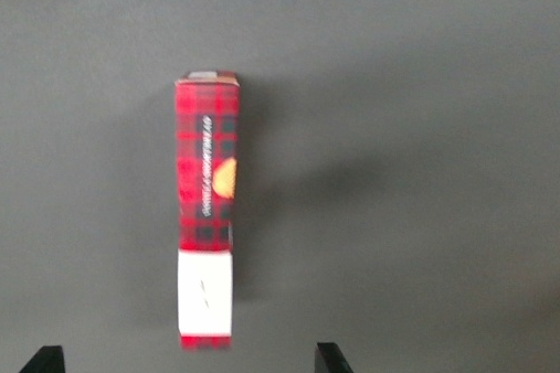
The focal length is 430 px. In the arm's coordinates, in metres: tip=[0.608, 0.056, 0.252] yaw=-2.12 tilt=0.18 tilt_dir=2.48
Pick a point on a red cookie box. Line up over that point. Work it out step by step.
Red cookie box: at (207, 210)
Going straight down, the gripper lands at: (203, 213)
Error right in the picture: about 0.003 m
Error up in the picture: about 0.003 m
Picture right, in the arm's axes = (cos(yaw), sin(yaw)) = (cos(-2.12), sin(-2.12)) = (-0.522, -0.853)
Picture up, in the arm's axes = (-sin(yaw), cos(yaw)) = (0.853, -0.522)
Move = error right * picture right + error up * picture up = 0.003 * (-0.522, -0.853) + 0.003 * (0.853, -0.522) = (0.001, -0.004) m
New position = tip + move = (0.608, 0.056) + (0.001, -0.004) = (0.609, 0.052) m
Length of the move = sqrt(0.001^2 + (-0.004)^2) = 0.004 m
Lined up before the move (within 0.02 m)? 0.004 < 0.02, so yes
